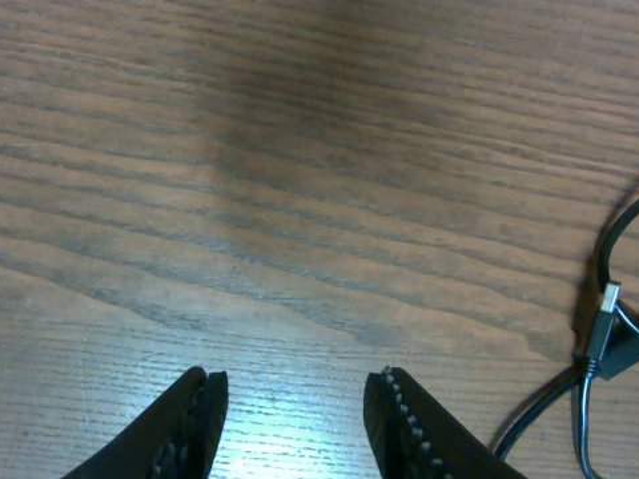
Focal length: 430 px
How far do you reckon the spot at 95,281 is from the spot at 613,370? Report lengths in cm.
Answer: around 23.6 cm
Could you estimate how far the spot at 422,67 is from the camera? Report lengths in cm.
Answer: around 18.7 cm
Is it the case that the spot at 613,370 is closer to the camera than the spot at 95,281? Yes or no?
Answer: no
